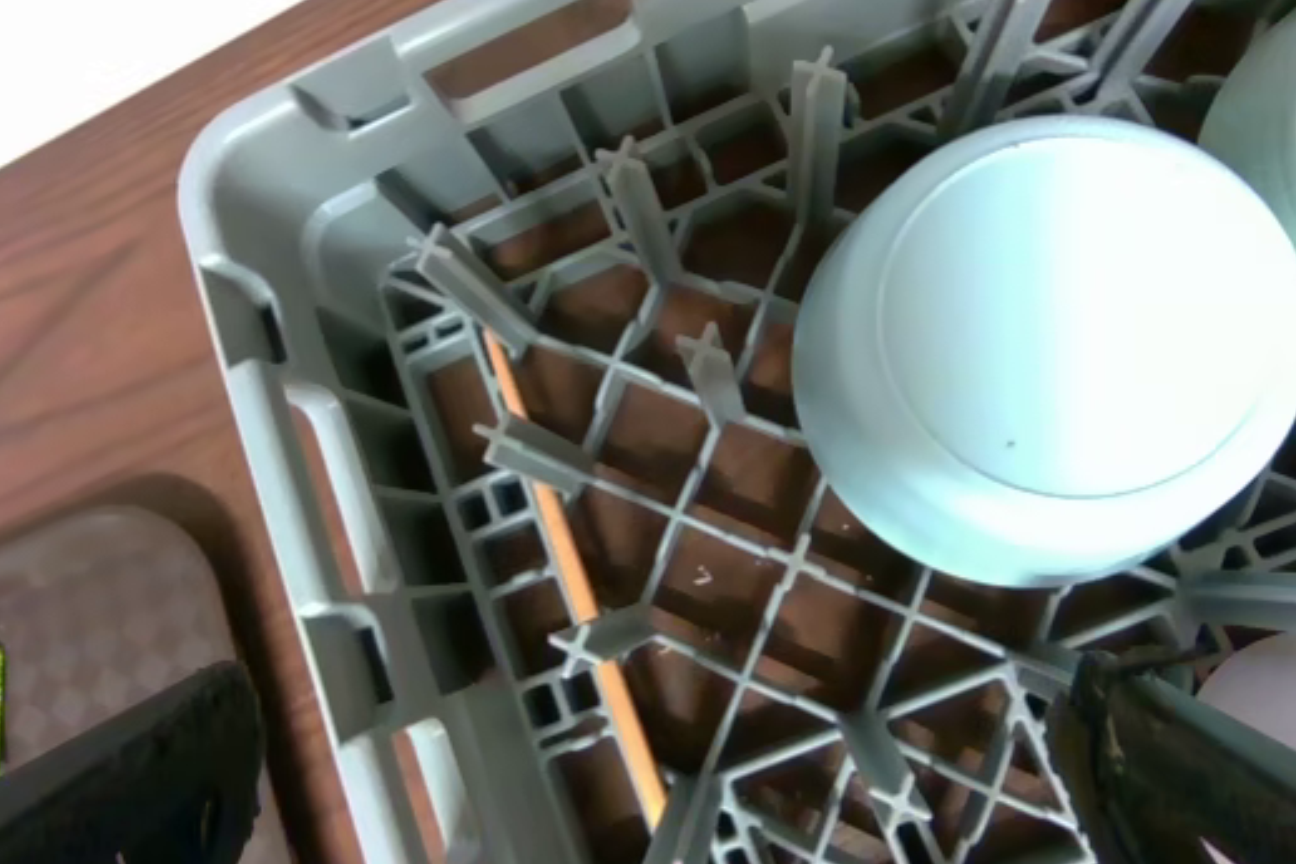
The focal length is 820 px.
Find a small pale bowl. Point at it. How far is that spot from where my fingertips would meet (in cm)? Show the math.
Where the fingertips would meet: pixel (643, 730), depth ≈ 9.5 cm
Small pale bowl: pixel (1056, 347), depth ≈ 17.5 cm
Ahead = object depth - fingertip depth = 17.5 - 9.5 = 8.0 cm
Right of the fingertips ≈ 8.9 cm
Down from the fingertips ≈ -5.3 cm
Distance = √(ahead² + right² + down²) = √(8.0² + 8.9² + (-5.3)²) = 13.1 cm
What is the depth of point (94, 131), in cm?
34.9
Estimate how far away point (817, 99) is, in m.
0.201
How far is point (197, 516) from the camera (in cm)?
30.9
